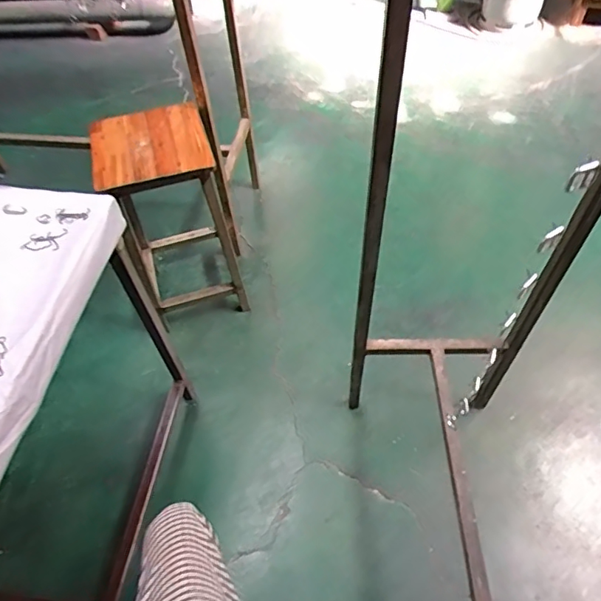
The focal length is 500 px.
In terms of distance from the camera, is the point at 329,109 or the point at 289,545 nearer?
the point at 289,545

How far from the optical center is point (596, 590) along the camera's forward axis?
3.973 ft

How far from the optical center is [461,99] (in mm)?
2670

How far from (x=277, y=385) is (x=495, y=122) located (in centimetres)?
180.8

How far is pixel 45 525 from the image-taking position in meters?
1.44

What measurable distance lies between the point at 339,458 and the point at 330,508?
0.511ft

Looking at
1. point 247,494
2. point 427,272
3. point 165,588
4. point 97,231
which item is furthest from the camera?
point 427,272

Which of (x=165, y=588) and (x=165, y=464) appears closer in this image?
(x=165, y=588)

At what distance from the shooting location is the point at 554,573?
1236mm

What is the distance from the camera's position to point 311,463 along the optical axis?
145.0 cm

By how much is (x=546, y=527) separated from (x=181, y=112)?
5.013ft

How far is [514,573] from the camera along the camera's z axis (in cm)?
125.5

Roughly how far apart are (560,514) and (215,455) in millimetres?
993

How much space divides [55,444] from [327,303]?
100.3 cm

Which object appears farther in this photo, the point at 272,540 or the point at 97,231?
the point at 272,540

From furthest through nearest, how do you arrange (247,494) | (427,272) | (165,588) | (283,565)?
(427,272)
(247,494)
(283,565)
(165,588)

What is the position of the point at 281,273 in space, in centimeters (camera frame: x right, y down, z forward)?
(-7.3, -10.4, 194.5)

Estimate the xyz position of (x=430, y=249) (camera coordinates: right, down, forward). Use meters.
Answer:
(0.485, -0.189, 1.889)

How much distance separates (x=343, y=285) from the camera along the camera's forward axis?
1.85 m

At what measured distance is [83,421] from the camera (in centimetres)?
163.0

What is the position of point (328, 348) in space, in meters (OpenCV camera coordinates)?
(0.097, 0.169, 1.764)

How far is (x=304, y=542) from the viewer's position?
52.08 inches

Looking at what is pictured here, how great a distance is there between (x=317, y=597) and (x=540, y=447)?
0.74 m
